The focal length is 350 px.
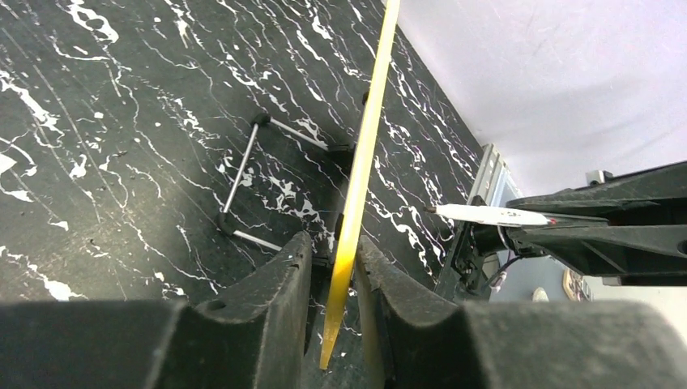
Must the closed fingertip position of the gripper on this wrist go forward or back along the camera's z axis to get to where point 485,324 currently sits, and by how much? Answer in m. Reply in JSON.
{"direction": "back", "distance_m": 0.117}

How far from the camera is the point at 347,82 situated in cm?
55.5

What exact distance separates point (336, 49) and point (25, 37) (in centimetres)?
39.1

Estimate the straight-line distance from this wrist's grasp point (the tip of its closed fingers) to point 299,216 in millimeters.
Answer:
272

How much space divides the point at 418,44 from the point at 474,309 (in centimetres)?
80.6

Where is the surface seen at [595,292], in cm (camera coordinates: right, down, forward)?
(75.7, 27.9, 101.5)

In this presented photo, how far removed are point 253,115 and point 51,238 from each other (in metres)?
0.235

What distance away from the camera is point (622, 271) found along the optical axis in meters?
0.215

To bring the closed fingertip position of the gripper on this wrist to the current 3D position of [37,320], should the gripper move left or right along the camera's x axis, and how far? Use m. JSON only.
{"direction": "left", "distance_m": 0.026}

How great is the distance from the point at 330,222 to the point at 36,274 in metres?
0.289

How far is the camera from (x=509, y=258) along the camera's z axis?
2.349ft

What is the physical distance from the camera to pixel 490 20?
667mm

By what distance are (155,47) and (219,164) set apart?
13.9 cm

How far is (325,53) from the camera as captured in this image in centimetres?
54.0

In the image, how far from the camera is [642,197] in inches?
7.36

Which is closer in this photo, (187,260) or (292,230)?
(187,260)

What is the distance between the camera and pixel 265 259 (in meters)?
0.373

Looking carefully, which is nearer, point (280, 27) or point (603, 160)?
point (280, 27)

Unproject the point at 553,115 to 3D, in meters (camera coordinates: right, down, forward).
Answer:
(0.454, -0.173, 0.727)

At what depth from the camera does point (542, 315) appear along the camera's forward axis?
0.033m

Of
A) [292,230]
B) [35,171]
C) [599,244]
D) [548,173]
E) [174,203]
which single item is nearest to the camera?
[599,244]

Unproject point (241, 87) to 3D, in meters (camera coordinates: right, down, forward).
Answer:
(-0.115, -0.132, 0.420)

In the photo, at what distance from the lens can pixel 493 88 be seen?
74.6 cm

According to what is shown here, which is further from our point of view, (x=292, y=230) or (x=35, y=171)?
(x=292, y=230)

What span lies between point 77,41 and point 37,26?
0.091 ft

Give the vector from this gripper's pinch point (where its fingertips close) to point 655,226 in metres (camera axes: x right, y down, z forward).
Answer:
(0.171, -0.003, 0.033)

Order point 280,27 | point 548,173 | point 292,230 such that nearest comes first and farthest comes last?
point 292,230, point 280,27, point 548,173
